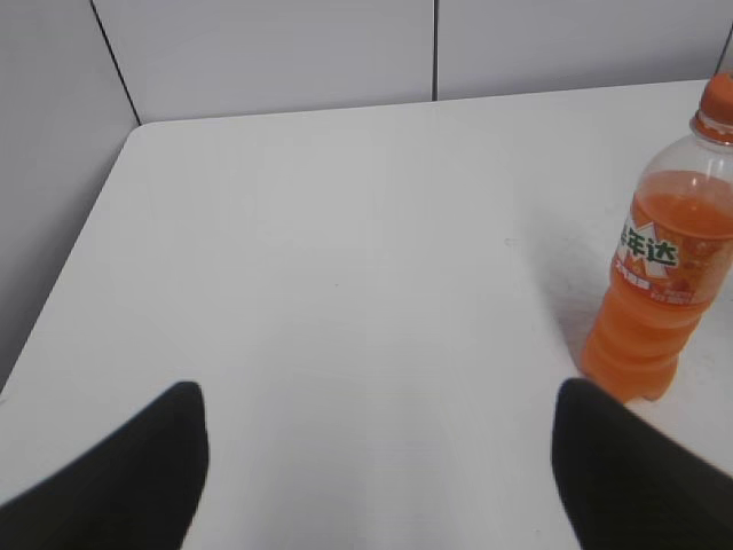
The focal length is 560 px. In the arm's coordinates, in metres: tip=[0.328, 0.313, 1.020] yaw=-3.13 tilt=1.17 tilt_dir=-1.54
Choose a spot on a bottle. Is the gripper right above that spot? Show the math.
Bottle: at (665, 287)
Going straight down, the gripper lands: below the image
Offset right in the image ≈ 0.167 m
Offset up in the image ≈ 0.169 m
Image right, in the arm's axes = (cos(yaw), sin(yaw)) = (cos(-3.13), sin(-3.13)) = (-1.000, -0.012)
Image up, in the arm's axes = (-sin(yaw), cos(yaw)) = (0.012, -1.000)
Move = offset right × image right + offset up × image up = 0.167 × (-1.000, -0.012) + 0.169 × (0.012, -1.000) = (-0.165, -0.171) m
New position = tip + move = (0.328, 0.313) + (-0.165, -0.171) = (0.163, 0.142) m
Length of the move = √((-0.165)² + (-0.171)²) = 0.238 m
Lined up (within 0.02 m)? 0.238 ≥ 0.02, so no
